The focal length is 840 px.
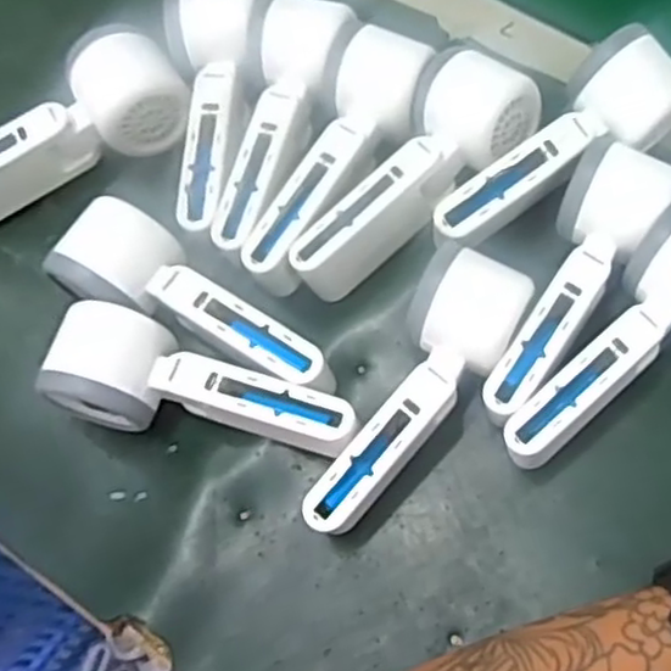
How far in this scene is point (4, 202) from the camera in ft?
1.803

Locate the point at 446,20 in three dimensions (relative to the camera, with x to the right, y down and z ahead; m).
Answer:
(0.076, -0.203, 0.563)

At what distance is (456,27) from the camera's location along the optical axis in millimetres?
556

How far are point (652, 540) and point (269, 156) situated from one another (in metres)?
0.300

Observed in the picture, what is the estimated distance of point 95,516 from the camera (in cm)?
47.9

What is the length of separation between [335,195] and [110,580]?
0.239m

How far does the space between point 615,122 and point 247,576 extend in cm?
31.8

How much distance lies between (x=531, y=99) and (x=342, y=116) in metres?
0.108

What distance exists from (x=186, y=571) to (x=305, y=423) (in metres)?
0.106

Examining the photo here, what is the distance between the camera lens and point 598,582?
15.91 inches

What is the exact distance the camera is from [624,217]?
0.439m

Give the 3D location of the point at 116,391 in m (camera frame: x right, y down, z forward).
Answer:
(-0.108, 0.031, 0.461)

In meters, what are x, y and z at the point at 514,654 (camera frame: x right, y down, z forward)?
(0.079, 0.141, 0.352)

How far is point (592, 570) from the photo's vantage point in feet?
1.338

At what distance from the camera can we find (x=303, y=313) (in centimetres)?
49.9

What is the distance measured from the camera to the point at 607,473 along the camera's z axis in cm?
42.3

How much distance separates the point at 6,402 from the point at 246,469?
147 millimetres

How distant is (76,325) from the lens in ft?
1.562
